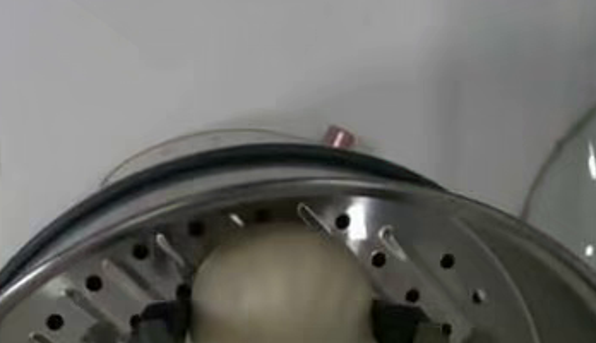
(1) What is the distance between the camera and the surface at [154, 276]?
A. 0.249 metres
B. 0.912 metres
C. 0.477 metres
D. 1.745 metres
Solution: A
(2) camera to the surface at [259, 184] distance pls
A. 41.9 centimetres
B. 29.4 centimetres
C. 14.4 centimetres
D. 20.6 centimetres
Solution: D
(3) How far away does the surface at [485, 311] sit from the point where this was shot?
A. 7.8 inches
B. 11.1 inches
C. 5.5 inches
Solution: B
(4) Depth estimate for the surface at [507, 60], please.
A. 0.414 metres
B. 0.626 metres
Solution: A
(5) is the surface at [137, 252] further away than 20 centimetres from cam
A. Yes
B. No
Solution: A
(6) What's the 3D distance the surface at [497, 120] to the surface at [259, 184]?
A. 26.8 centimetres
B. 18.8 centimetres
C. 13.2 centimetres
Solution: A
